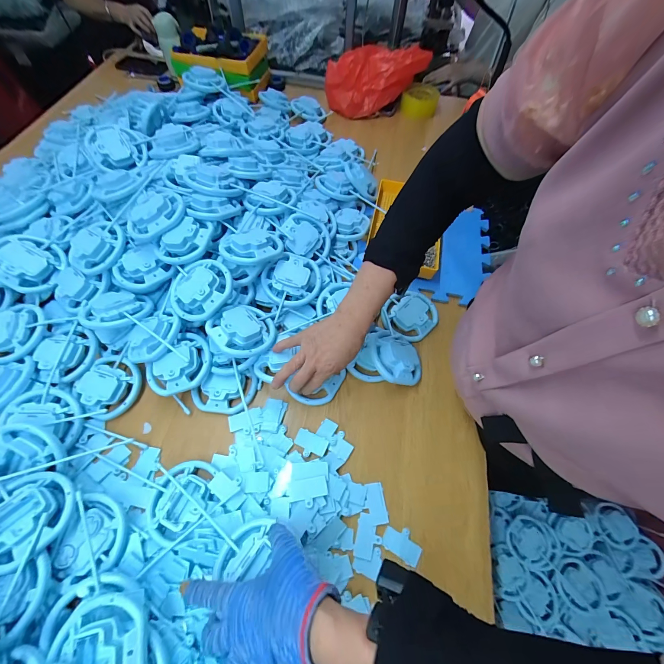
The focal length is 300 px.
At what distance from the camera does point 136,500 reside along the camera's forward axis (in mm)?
425

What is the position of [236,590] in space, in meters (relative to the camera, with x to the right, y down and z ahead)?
(-0.095, 0.258, 0.296)

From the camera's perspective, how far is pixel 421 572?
1.287ft

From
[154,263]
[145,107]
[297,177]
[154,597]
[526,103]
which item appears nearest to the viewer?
[526,103]

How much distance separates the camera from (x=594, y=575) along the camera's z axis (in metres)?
0.73

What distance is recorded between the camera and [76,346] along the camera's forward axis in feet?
1.64

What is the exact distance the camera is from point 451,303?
23.80 inches

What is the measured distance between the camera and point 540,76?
22.7 centimetres

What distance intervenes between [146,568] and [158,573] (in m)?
0.02

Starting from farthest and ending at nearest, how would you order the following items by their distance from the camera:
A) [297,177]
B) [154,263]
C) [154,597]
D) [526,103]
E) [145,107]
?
1. [145,107]
2. [297,177]
3. [154,263]
4. [154,597]
5. [526,103]

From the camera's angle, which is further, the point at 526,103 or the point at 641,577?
the point at 641,577

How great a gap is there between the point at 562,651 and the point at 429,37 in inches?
72.73

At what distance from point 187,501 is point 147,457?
0.11 meters

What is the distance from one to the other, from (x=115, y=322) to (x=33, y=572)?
1.055 feet

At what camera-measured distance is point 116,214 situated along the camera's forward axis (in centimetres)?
58.4

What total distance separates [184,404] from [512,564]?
33.21 inches

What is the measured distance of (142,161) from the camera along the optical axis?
631mm

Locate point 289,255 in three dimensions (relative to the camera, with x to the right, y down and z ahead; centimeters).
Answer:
(-7.9, -14.3, 55.3)

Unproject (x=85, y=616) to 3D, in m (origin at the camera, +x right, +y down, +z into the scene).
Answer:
(-0.269, 0.310, 0.324)

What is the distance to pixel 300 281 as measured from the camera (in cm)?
52.0

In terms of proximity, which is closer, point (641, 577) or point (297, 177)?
point (297, 177)

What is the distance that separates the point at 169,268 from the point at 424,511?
1.895 feet

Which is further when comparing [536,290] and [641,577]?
[641,577]
